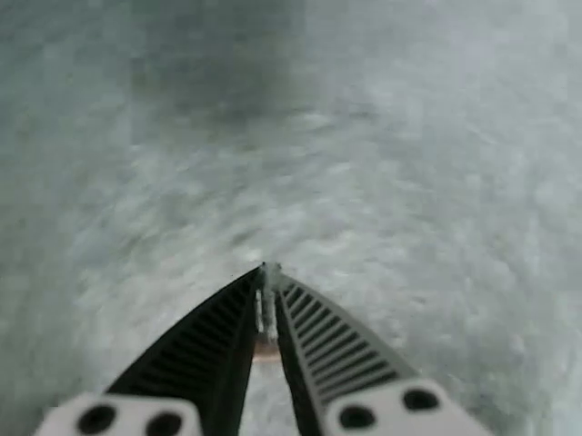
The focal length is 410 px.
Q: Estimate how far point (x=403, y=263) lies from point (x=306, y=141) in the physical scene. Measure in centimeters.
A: 7.5cm
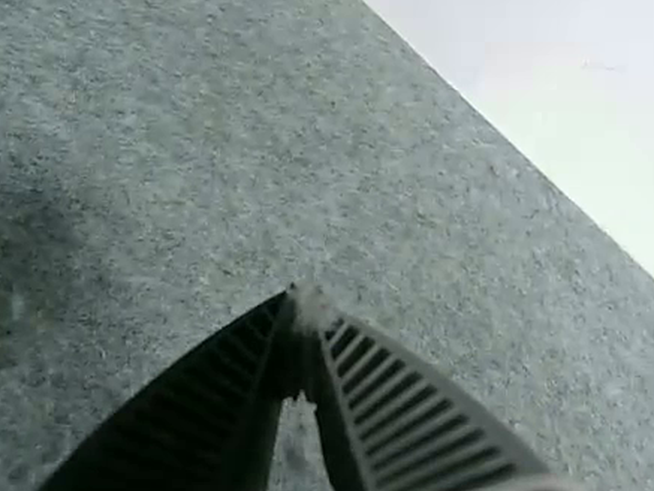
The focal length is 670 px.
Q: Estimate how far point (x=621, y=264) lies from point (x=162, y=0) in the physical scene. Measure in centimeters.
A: 31.2cm
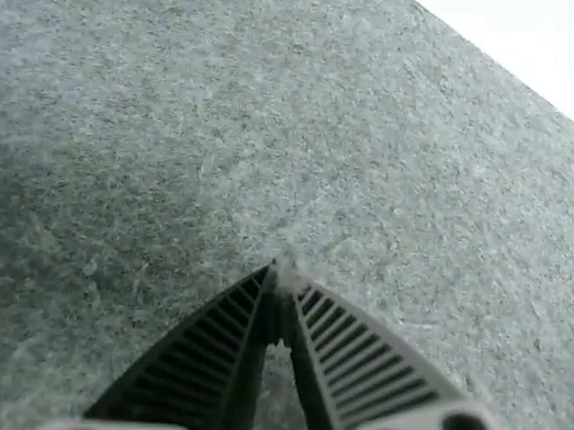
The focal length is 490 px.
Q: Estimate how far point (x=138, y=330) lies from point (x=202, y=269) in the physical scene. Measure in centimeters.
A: 3.4cm
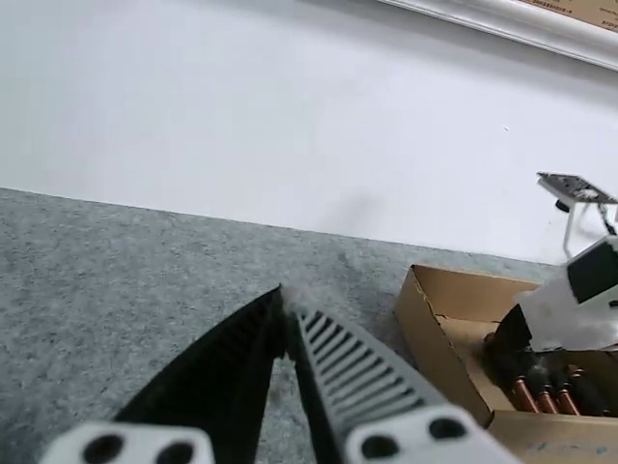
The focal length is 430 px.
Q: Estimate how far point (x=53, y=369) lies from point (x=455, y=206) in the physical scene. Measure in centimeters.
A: 42.6cm
